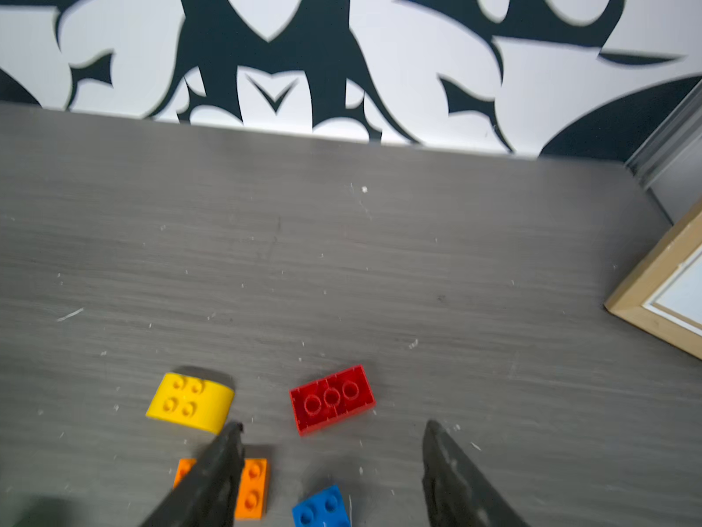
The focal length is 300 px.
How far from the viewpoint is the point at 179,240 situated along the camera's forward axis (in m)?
0.333

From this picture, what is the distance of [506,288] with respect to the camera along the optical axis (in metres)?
0.318

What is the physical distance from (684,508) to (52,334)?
1.737 feet

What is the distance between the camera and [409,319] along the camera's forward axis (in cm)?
29.1

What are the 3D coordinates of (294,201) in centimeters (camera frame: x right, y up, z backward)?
(-7.5, 7.4, -38.1)

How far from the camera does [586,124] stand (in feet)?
1.534

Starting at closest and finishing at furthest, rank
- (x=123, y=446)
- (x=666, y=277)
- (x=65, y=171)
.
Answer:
(x=123, y=446) < (x=666, y=277) < (x=65, y=171)

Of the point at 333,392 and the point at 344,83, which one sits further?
the point at 344,83

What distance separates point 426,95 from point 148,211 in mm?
424

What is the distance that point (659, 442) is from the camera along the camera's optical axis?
0.244m

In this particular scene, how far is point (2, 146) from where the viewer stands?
431mm

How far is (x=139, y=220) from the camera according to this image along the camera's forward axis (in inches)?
13.71

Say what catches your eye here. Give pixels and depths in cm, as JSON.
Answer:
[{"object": "blue brick", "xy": [322, 506], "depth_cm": 18.6}, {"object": "upturned red brick", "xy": [332, 398], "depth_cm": 22.9}]

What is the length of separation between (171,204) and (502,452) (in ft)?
1.395

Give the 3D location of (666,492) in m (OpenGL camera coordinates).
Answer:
(0.229, -0.155, -0.225)

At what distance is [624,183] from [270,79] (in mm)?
539

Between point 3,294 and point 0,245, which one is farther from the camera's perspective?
point 0,245

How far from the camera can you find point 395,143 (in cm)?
48.0
